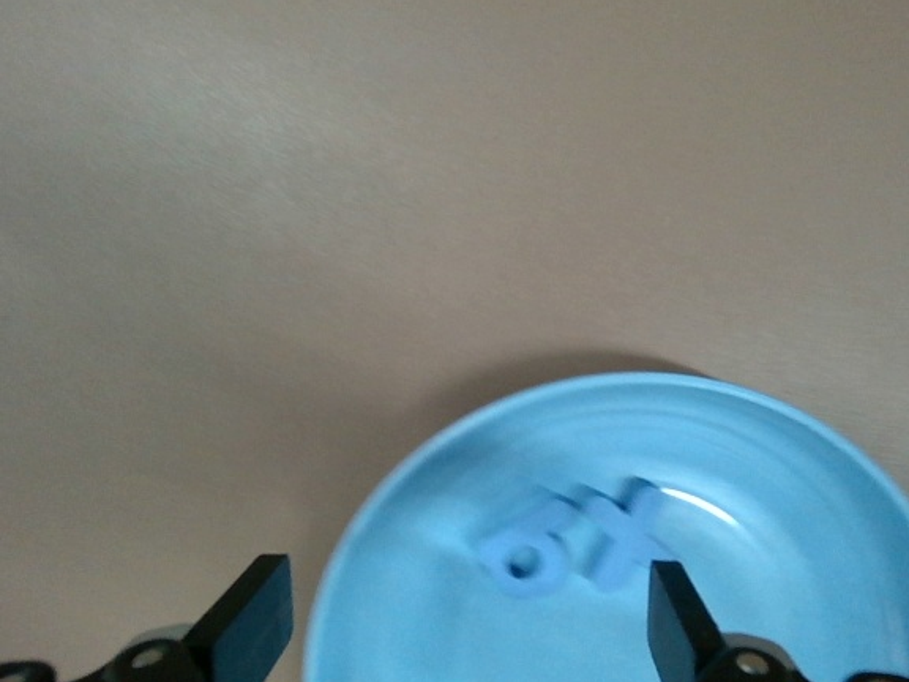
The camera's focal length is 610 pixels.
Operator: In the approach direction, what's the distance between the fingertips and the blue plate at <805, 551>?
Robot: 32 millimetres
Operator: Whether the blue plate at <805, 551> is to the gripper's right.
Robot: yes
